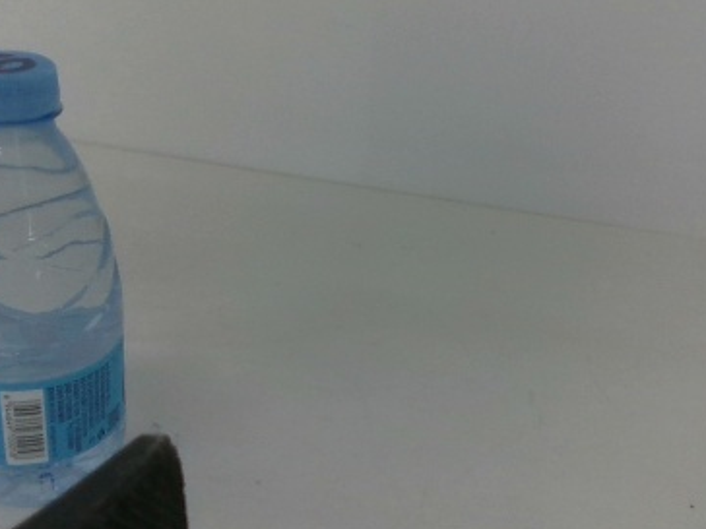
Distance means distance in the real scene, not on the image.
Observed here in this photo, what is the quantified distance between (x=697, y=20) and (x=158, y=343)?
1.314ft

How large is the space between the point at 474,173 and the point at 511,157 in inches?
1.14

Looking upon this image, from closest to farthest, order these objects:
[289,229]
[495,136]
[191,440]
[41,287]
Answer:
[41,287] → [191,440] → [289,229] → [495,136]

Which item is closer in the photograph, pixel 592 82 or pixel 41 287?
pixel 41 287

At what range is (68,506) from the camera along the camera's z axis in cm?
9.6

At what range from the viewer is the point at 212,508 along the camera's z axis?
13.83 inches

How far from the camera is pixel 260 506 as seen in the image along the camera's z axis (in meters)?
0.354

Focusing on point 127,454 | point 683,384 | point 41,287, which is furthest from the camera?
point 683,384

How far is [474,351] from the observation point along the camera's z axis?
1.561 ft

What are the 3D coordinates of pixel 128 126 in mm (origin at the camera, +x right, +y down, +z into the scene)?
(-164, -101, 654)

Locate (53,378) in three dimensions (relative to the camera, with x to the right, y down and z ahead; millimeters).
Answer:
(-105, 40, 315)

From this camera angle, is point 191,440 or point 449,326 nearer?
point 191,440

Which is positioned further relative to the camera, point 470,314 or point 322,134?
point 322,134

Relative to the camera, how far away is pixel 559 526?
365 millimetres

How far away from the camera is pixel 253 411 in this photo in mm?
407

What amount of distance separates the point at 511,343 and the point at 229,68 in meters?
0.287

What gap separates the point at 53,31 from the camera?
24.70 inches

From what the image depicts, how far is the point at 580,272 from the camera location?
1.890 feet

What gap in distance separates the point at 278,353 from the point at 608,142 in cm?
30.3

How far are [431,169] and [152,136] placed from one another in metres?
0.207

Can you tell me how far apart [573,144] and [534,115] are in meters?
0.036

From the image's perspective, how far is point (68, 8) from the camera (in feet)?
2.025

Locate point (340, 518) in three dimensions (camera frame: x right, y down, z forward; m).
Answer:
(-0.005, 0.103, 0.354)
